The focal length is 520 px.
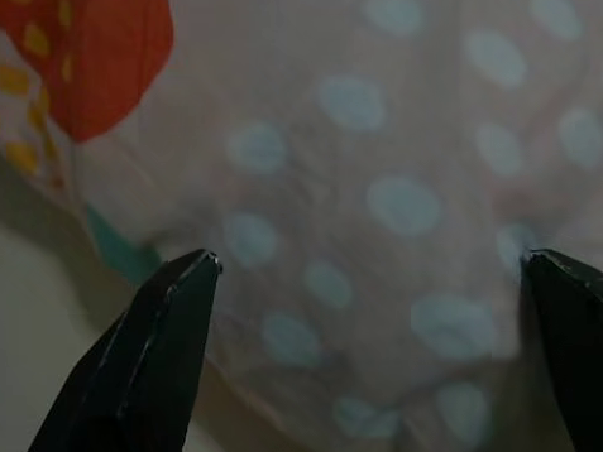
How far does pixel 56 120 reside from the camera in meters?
0.139

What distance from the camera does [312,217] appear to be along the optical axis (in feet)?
0.352

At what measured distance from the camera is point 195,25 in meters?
0.122

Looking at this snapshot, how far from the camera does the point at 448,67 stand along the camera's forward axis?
0.356 feet

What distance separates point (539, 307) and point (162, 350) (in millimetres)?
69

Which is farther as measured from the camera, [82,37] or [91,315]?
[91,315]

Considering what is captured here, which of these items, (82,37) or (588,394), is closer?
(588,394)

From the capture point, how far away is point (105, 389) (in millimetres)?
73

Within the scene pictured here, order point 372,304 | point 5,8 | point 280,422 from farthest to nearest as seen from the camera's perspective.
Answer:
1. point 5,8
2. point 280,422
3. point 372,304

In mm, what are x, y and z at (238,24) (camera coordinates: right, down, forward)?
(-14, -47, 119)

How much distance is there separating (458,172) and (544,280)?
28mm

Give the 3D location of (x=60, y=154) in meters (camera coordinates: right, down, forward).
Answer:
(-0.062, -0.019, 0.138)

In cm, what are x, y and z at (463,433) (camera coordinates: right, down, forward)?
(3.4, 4.3, 10.6)

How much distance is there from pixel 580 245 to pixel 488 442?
0.046 metres

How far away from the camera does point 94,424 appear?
7.0 centimetres

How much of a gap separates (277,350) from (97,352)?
0.152 feet

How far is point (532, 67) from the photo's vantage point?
0.356 ft

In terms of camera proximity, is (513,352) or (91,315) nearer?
(513,352)

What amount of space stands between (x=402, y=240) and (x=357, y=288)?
14mm

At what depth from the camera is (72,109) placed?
0.130m

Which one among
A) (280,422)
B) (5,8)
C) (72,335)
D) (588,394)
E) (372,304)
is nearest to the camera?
(588,394)

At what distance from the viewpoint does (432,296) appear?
10.2 centimetres
